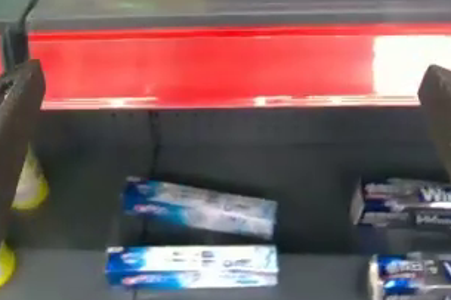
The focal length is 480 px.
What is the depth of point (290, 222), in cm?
61.6
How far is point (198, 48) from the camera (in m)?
0.247
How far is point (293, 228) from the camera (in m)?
0.610
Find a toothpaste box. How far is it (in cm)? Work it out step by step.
Location: (142, 268)
Edge pixels: (107, 267), (277, 267)
Apparent size = 277 − 107 = 170 px
Physical size ≈ 19.1 cm
Distance from the camera = focal length × physical size / apparent size = 480 × 19.1 / 170 = 53.9 cm
